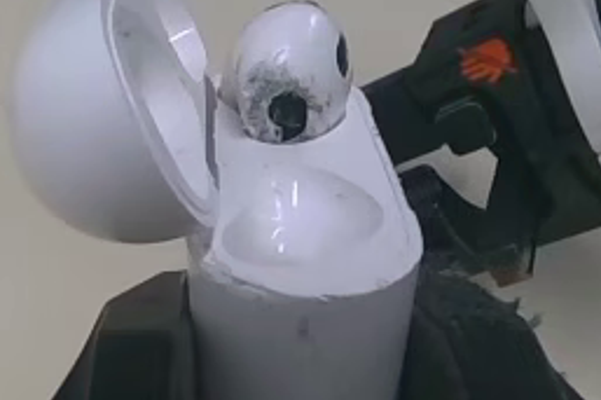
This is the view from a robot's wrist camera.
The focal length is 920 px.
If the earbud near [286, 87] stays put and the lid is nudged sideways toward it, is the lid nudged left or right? right
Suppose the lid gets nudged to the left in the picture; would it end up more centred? no
